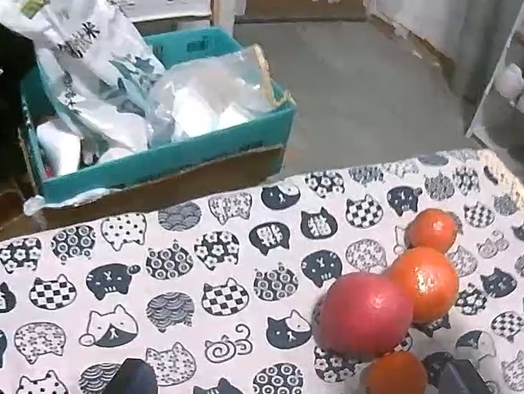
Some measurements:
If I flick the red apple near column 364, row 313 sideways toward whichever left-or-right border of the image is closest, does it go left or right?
Right
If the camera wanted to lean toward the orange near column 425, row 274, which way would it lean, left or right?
Right
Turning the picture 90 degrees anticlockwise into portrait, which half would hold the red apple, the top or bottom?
Top
